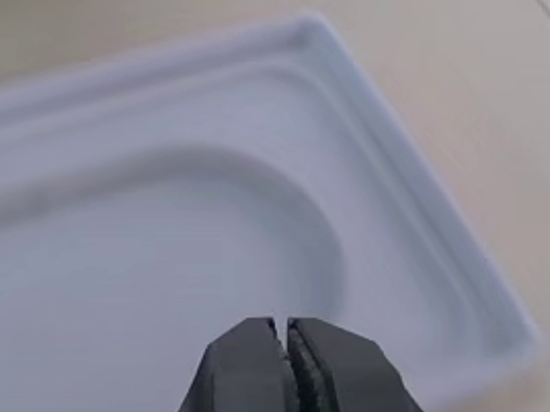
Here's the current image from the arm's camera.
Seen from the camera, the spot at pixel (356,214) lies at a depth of 18 centimetres.
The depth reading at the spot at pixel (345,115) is 20 centimetres.
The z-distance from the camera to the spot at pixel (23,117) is 18 centimetres.
